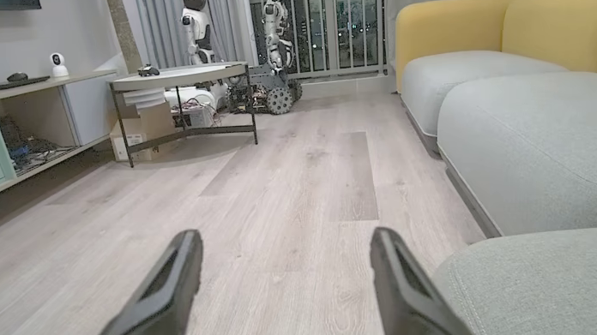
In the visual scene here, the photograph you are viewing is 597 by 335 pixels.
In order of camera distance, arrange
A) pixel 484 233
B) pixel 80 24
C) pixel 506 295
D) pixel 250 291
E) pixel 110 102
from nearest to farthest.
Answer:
pixel 506 295
pixel 250 291
pixel 484 233
pixel 110 102
pixel 80 24

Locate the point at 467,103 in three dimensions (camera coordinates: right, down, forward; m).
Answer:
(0.551, -0.208, 1.435)

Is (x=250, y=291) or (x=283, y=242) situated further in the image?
(x=283, y=242)

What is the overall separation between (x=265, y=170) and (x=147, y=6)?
7.689ft

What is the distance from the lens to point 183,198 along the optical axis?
5.884 ft

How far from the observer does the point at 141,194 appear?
190.7cm

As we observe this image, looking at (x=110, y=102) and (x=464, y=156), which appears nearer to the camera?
(x=464, y=156)

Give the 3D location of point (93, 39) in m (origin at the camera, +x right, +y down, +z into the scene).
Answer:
(-1.430, -0.888, 2.947)

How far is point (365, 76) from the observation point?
162.72 inches

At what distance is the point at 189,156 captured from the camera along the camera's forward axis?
2.464m

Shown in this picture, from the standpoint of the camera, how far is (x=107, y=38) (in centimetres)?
311.2

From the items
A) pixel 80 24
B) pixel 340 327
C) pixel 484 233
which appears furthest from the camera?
pixel 80 24

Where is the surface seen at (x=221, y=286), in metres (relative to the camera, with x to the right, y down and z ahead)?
(-0.202, 0.314, 1.109)

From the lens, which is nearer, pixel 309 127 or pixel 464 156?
pixel 464 156

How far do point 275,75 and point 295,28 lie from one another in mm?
908

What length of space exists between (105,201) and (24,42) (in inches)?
46.74

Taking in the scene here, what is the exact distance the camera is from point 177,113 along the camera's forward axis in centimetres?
288.0

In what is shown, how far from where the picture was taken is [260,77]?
3.430 meters

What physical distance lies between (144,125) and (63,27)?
0.923 meters

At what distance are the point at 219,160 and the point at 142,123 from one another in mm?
515

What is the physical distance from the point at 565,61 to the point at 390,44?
6.715 ft

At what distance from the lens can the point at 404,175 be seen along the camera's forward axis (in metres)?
1.755

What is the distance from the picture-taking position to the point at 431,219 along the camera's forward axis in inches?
52.89
